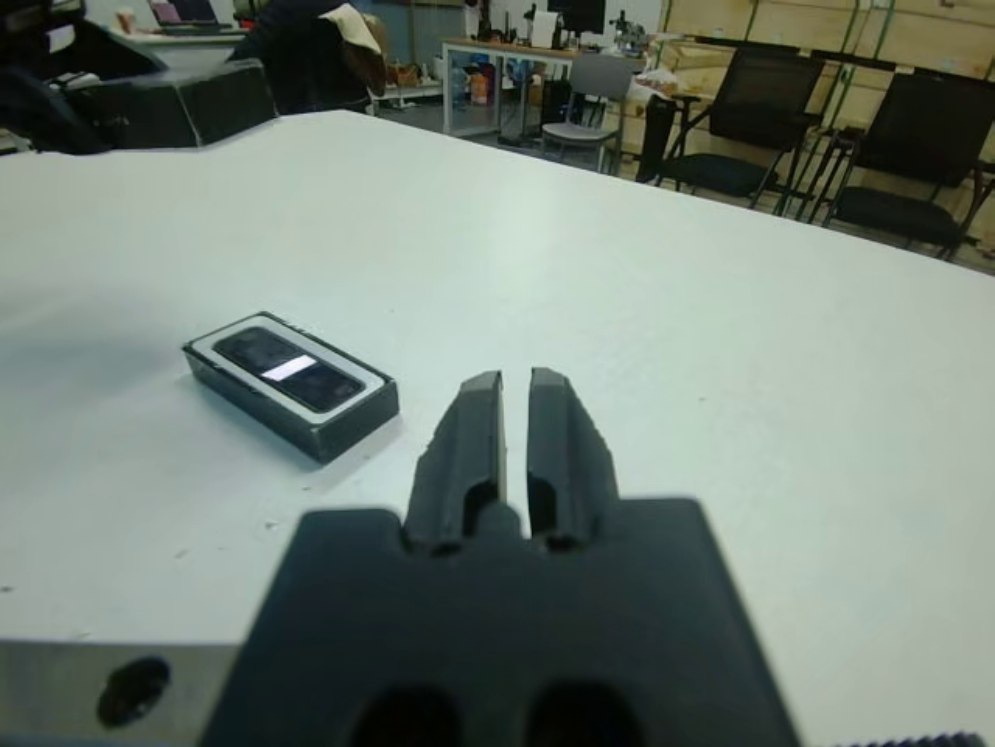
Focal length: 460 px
The physical width of the black box at pixel x=322, y=434 comes out to 2.0 inches.
The image puts the black box at pixel x=322, y=434 at a depth of 7.9 inches.
